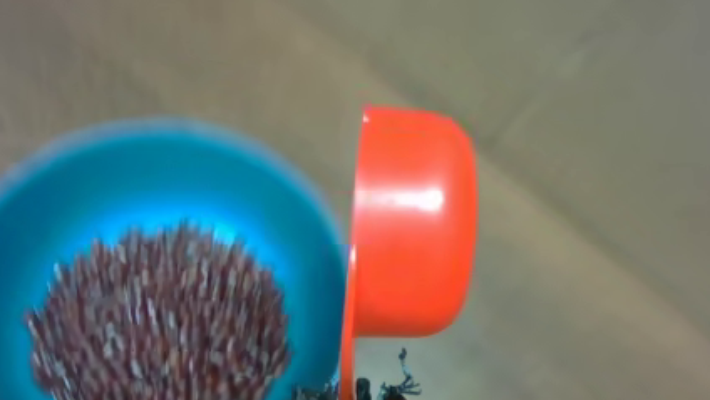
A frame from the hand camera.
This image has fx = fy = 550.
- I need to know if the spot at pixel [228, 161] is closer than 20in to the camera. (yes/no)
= yes
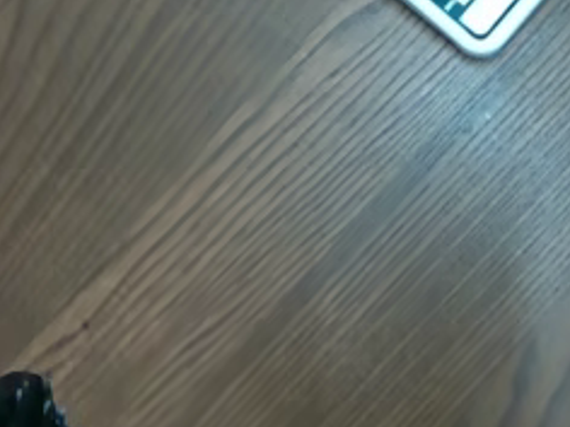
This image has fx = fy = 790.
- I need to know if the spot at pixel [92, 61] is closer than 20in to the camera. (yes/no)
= yes
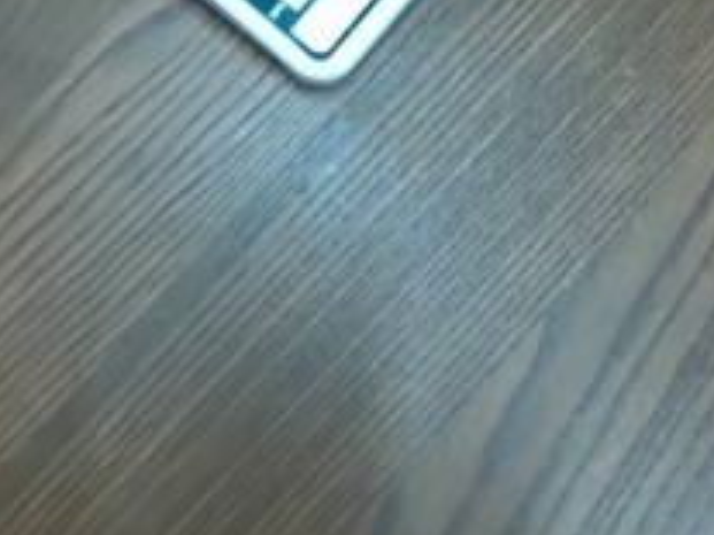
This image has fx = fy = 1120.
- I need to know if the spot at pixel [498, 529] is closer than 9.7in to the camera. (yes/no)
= no
